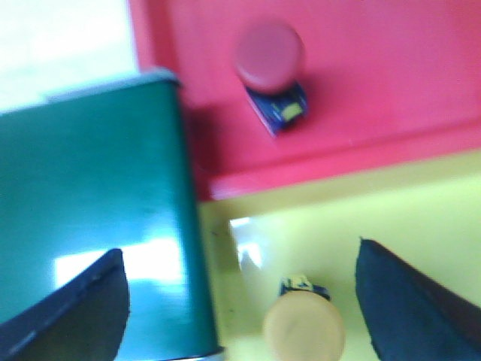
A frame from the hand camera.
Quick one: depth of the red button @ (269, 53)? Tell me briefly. In camera coordinates, the red button @ (269, 53) has a depth of 7.5 inches.
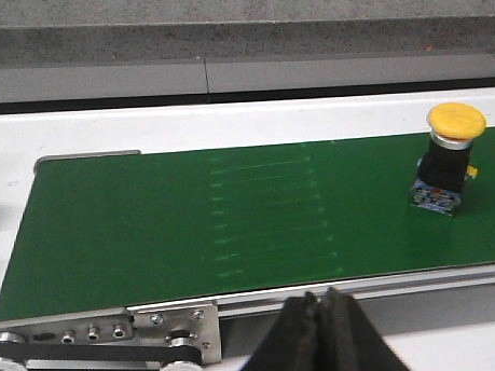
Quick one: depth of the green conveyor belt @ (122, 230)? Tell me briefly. In camera coordinates, the green conveyor belt @ (122, 230) has a depth of 14.2 inches.
